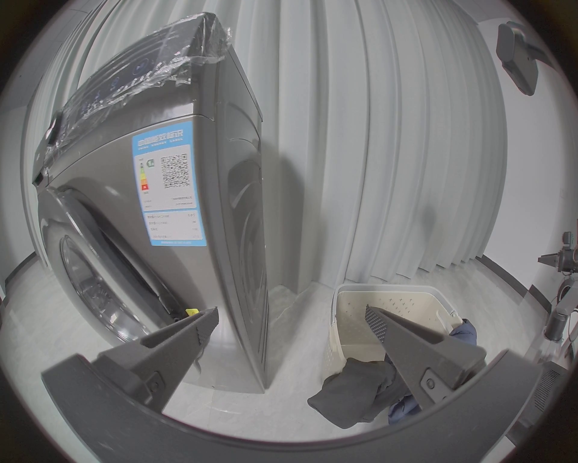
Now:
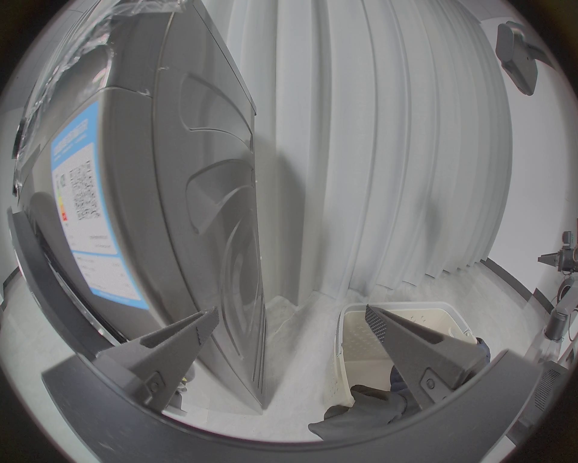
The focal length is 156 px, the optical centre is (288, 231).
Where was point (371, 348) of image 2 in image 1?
[365, 331]
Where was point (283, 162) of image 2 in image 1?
[285, 162]
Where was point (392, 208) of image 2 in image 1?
[383, 203]
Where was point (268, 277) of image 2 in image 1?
[270, 267]
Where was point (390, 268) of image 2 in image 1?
[384, 261]
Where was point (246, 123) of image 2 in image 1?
[255, 129]
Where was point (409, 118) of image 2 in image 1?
[399, 121]
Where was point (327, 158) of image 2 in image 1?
[324, 159]
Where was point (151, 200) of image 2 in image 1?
[216, 181]
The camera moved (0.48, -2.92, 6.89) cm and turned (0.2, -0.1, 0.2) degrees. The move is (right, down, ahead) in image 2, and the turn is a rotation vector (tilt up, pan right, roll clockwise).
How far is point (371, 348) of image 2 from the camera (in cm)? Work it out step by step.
In image 1: (365, 331)
Lens distortion: too large to triangulate
Depth by eye ≈ 43.8 cm
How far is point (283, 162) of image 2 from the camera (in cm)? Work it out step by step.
In image 1: (285, 162)
Lens distortion: small
With the camera's turn undone = (285, 162) rotated by (-0.2, 0.1, -0.2) degrees = (285, 163)
Shift in x = 285 - 283 = 2 px, too small to triangulate
Depth by eye ≈ 54.3 cm
